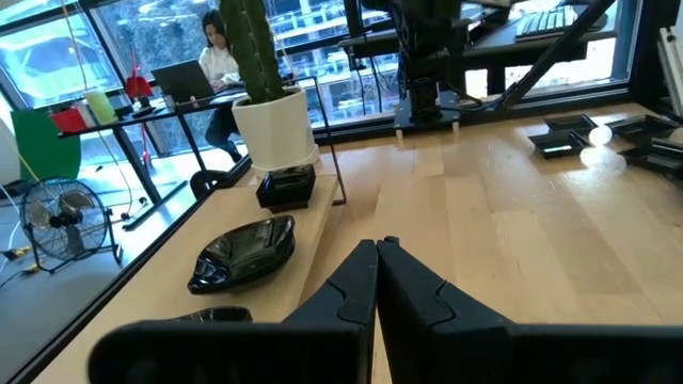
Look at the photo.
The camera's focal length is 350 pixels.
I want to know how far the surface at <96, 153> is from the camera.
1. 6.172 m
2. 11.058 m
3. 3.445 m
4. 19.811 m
3
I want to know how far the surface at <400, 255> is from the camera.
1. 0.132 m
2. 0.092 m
2
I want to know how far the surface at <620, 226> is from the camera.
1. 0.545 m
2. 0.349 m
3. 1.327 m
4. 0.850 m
2
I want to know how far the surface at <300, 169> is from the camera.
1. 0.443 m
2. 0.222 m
1
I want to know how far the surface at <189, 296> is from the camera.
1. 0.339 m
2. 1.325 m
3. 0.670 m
1
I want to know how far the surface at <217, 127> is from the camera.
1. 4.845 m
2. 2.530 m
2
